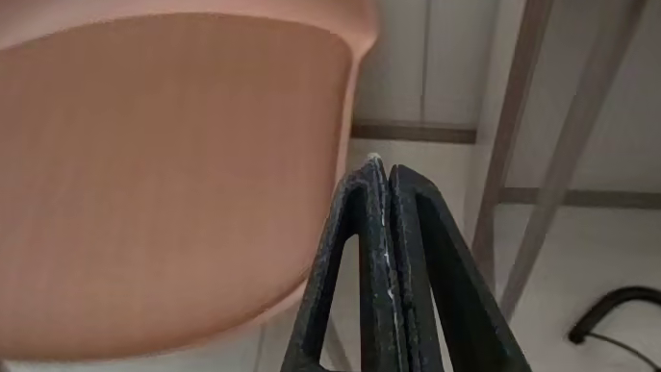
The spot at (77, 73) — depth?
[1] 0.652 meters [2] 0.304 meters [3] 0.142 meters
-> 1
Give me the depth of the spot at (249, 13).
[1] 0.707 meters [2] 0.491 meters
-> 1
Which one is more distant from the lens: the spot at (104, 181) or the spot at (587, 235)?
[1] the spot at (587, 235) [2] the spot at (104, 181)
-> 1
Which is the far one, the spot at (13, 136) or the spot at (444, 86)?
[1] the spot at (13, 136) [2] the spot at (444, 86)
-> 2
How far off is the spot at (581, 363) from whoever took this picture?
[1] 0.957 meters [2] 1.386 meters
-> 1
